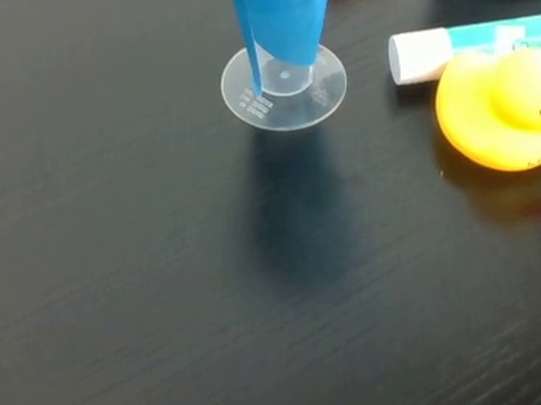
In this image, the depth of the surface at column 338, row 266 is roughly 31.6 cm.
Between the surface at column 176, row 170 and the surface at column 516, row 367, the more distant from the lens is the surface at column 176, row 170.
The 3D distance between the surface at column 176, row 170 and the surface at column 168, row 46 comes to 7.4 cm.
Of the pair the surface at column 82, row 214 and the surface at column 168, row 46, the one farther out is the surface at column 168, row 46.
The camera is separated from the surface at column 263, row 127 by 35.9 cm.
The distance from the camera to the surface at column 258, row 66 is 35.1 cm.
